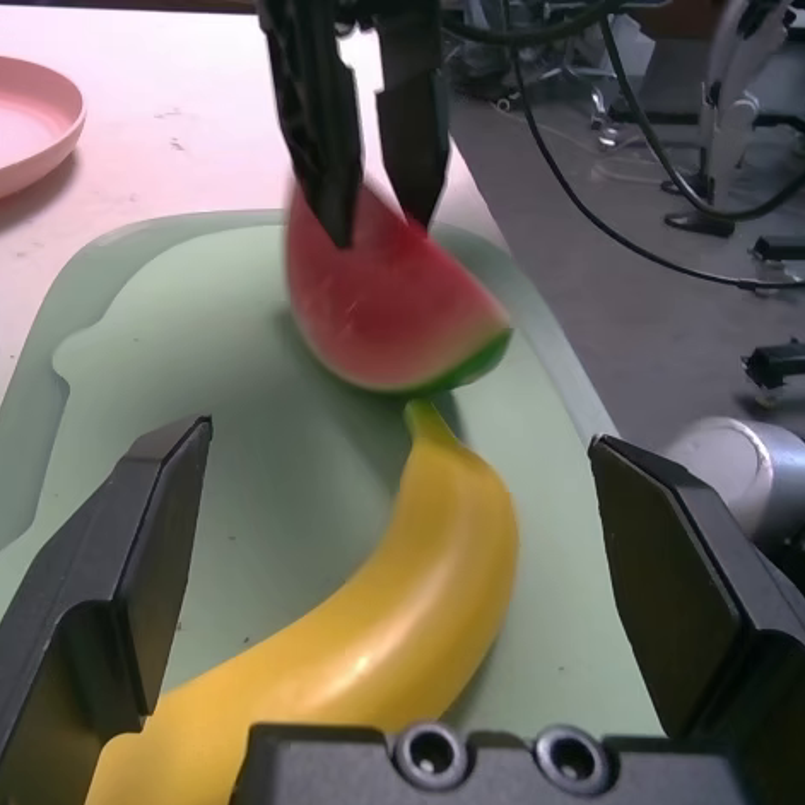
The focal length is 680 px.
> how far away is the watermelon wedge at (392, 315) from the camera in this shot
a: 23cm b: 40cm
a: 23cm
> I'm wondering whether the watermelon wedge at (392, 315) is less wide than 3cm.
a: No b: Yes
a: No
